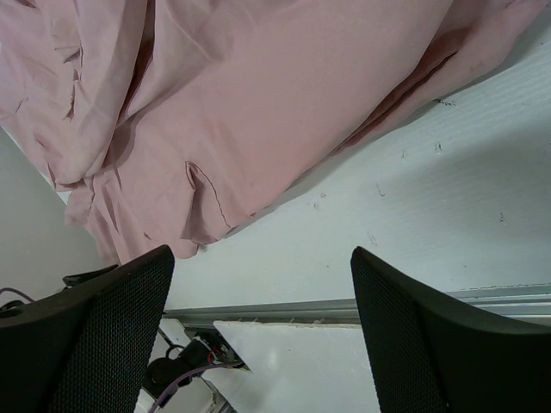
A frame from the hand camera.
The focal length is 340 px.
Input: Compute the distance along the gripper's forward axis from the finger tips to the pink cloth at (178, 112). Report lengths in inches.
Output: About 7.3 inches.
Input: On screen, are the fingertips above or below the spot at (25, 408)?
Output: Above.
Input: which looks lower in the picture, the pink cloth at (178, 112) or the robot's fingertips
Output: The robot's fingertips.
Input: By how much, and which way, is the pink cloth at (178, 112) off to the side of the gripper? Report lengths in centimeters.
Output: Left: 8.4 centimeters.
